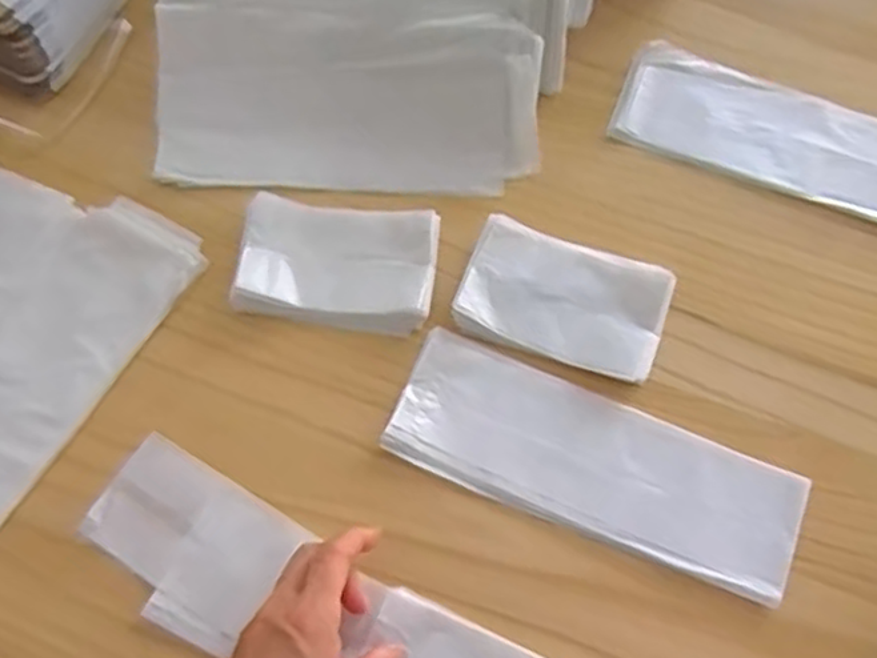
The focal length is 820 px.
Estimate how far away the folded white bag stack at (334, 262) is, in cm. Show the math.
Opposite edges: (239, 250), (435, 275)
Physical span ~ 13.0 cm
Apparent span = sqrt((435 - 239)**2 + (275 - 250)**2) = 198 px
Distance = focal length * physical span / apparent span = 820 * 13.0 / 198 = 53.8 cm
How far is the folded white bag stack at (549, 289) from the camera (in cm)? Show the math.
Opposite edges: (465, 268), (661, 333)
Physical span ~ 13.3 cm
Apparent span = sqrt((661 - 465)**2 + (333 - 268)**2) = 206 px
Distance = focal length * physical span / apparent span = 820 * 13.3 / 206 = 52.9 cm
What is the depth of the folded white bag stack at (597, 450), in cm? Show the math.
Opposite edges: (402, 391), (794, 550)
Physical span ~ 26.0 cm
Apparent span = sqrt((794 - 402)**2 + (550 - 391)**2) = 423 px
Distance = focal length * physical span / apparent span = 820 * 26.0 / 423 = 50.4 cm
